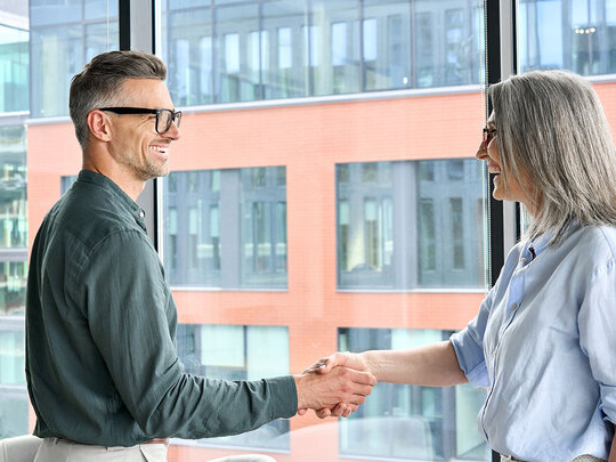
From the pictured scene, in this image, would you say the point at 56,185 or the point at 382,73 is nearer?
the point at 382,73

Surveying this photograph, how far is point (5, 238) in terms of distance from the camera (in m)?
4.01

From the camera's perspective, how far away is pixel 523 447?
5.41ft

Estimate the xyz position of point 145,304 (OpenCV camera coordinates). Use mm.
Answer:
(-360, 162, 1817)

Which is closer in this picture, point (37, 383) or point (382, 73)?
point (37, 383)

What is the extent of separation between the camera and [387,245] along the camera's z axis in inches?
124

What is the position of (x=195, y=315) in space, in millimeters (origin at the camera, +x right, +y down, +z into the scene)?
(-500, 376, 3646)

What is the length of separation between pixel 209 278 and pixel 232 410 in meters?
1.70

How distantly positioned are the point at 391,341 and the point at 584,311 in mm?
1602

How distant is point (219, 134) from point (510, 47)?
1.33 m

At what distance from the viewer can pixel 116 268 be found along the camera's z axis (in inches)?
71.6

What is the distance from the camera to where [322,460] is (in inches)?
132

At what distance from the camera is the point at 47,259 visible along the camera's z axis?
1.92 m

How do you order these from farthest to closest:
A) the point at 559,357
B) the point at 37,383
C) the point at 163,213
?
the point at 163,213, the point at 37,383, the point at 559,357

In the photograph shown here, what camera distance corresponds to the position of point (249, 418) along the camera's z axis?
1940 millimetres

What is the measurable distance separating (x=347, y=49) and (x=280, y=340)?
1.23 meters

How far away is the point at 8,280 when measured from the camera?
402cm

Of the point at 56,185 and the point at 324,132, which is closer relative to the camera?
the point at 324,132

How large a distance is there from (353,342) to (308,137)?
853mm

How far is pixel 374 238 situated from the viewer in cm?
317

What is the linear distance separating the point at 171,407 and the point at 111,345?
195 millimetres

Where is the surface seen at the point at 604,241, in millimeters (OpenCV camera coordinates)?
(591, 21, 1601)

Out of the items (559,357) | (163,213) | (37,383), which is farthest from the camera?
(163,213)
